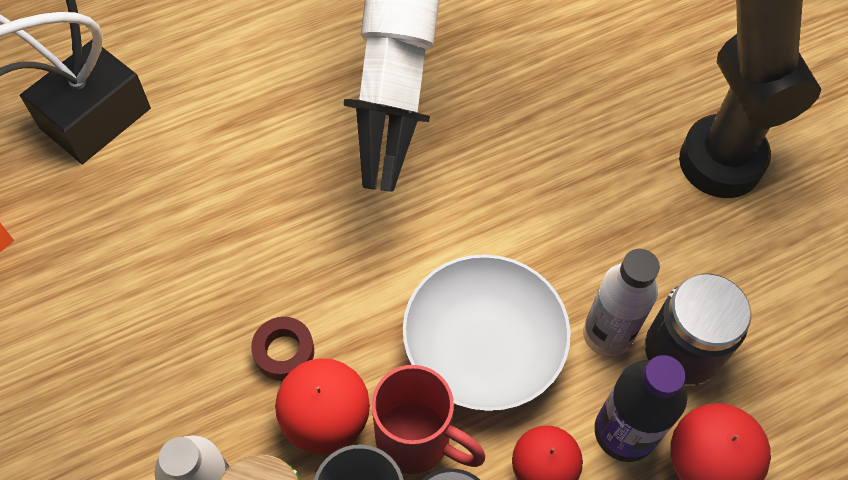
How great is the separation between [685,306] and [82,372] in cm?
54.9

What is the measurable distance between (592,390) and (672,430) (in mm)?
79

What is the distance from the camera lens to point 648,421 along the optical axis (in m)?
0.753

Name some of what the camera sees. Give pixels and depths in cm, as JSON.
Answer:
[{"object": "mug", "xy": [418, 416], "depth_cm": 86.2}]

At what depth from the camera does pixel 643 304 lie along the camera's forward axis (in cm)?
80.0

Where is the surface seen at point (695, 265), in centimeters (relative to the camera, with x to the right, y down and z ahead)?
(26.9, 2.5, 94.2)

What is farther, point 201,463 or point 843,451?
point 843,451

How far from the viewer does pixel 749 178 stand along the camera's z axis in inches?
37.42

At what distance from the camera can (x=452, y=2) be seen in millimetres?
1096

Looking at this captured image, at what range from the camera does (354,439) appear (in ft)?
2.689

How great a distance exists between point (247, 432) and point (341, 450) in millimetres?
132

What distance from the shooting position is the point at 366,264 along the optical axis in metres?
0.937

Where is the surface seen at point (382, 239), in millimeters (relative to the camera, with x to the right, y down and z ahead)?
(-42, -1, 950)

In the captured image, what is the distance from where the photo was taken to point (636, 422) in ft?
2.487

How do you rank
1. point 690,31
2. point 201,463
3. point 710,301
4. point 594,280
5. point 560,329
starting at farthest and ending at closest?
1. point 690,31
2. point 594,280
3. point 560,329
4. point 710,301
5. point 201,463

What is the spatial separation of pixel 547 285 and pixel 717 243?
19.7 centimetres

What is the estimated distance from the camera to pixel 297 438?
2.628 ft

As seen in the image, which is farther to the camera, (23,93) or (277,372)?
(23,93)
